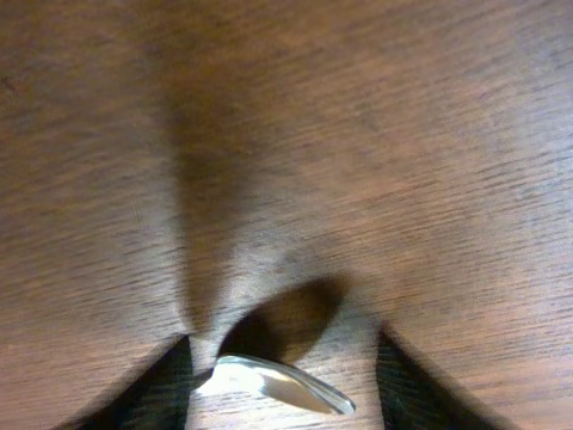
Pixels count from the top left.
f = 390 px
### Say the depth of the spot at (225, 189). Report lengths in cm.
Looks like 7.1 centimetres.

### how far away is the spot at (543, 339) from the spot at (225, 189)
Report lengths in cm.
About 8.3 centimetres.

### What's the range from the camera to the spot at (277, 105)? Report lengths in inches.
The camera is 2.4 inches from the spot at (277, 105).

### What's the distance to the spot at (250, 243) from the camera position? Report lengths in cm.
7.9 centimetres or so.

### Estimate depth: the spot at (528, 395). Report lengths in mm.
Maybe 107 millimetres.

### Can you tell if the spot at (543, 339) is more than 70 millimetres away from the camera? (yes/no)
Yes

